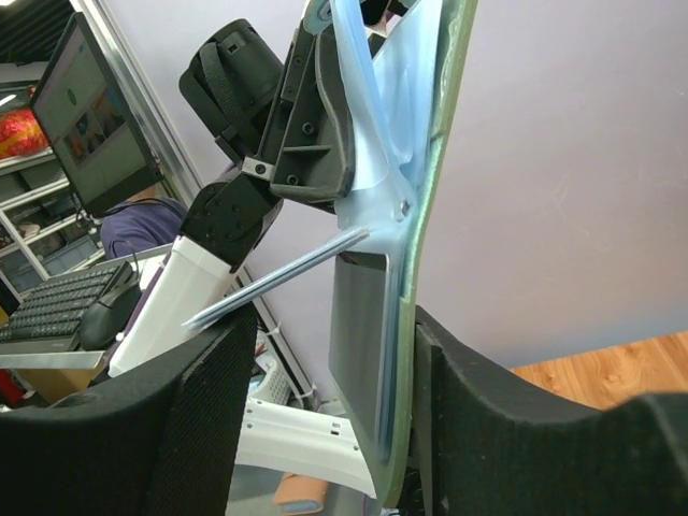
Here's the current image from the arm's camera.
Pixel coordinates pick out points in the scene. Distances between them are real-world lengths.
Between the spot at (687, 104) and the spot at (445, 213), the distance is 32.3cm.
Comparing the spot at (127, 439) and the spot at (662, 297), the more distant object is the spot at (662, 297).
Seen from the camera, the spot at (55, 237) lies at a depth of 393.9cm.
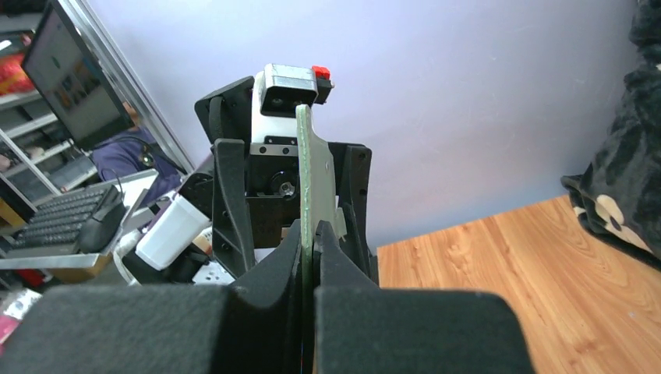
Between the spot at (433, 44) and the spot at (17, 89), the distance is 443.1cm.
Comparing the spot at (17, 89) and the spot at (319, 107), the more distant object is the spot at (17, 89).
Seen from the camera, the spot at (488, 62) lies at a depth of 61.1cm.
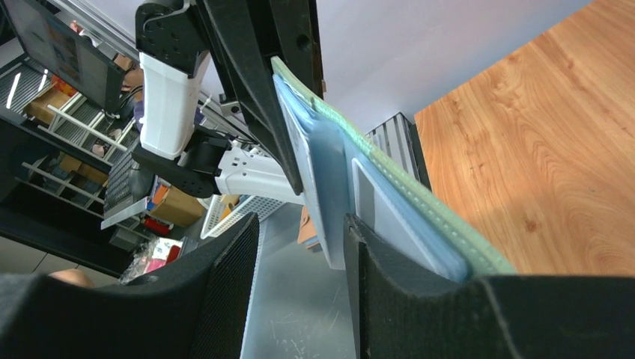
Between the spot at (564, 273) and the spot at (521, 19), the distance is 46.1cm.
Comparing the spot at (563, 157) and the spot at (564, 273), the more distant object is the spot at (563, 157).
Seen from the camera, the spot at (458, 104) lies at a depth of 61.7cm.
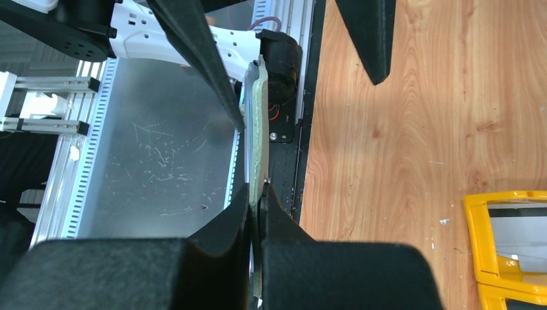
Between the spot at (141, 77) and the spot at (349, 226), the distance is 55.8cm.
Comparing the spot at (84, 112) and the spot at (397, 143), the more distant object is the spot at (84, 112).
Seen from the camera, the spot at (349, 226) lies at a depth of 46.4cm.
